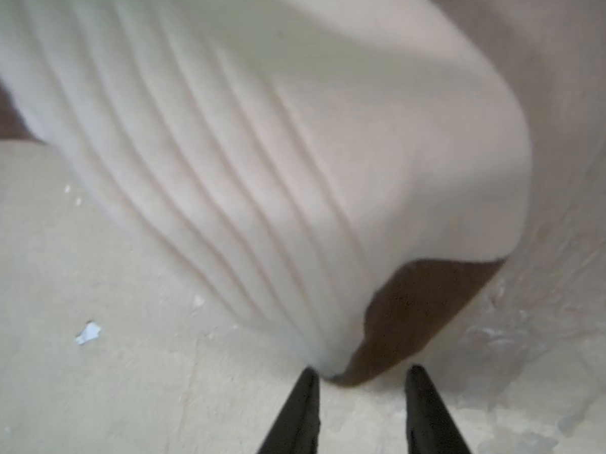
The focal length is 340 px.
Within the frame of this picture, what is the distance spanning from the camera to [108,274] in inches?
4.91

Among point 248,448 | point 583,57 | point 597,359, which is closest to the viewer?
point 583,57

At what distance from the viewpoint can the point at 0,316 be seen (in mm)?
140

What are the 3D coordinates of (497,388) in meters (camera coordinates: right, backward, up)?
(0.063, -0.105, -0.048)

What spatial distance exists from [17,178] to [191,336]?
0.228 feet

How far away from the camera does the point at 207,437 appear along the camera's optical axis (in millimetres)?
138

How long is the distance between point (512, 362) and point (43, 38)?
5.18 inches

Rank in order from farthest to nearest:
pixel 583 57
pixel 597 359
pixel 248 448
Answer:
pixel 248 448, pixel 597 359, pixel 583 57

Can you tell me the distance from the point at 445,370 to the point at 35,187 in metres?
0.139

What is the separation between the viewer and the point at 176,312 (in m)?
0.123

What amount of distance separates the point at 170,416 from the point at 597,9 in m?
0.176

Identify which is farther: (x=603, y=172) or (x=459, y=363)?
(x=459, y=363)

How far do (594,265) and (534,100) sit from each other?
48mm

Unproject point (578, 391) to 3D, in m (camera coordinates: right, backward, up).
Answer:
(0.087, -0.099, -0.049)

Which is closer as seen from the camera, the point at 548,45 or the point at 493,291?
the point at 548,45

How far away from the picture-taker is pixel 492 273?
0.296 feet

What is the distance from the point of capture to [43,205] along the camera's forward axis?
122 mm

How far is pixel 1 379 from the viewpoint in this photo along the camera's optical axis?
0.150 metres

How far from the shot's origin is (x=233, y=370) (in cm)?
12.6

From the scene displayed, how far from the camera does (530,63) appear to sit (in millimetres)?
75

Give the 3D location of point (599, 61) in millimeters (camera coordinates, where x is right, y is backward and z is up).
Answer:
(73, -70, 38)

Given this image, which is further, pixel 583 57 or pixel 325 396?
pixel 325 396

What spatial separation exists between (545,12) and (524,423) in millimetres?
116
